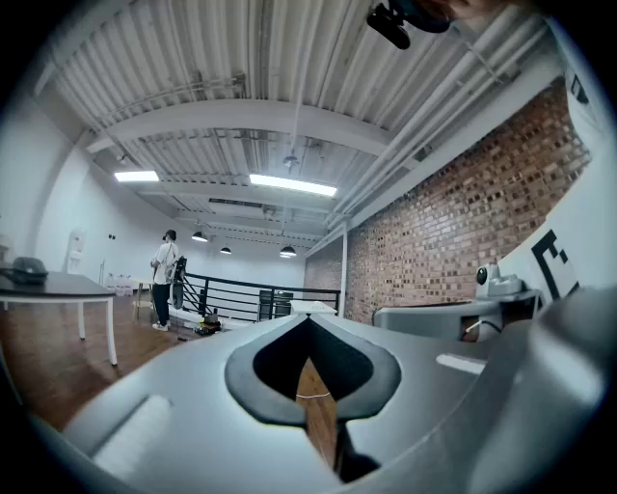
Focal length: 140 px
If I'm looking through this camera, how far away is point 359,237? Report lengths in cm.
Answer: 293.3 cm.
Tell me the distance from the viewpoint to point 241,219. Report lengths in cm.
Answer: 464.9 cm.
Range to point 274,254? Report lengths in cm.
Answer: 682.1 cm.
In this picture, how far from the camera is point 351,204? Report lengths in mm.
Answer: 2641 mm.
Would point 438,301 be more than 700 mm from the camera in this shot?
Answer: Yes.
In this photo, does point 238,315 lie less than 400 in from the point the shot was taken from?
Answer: Yes.
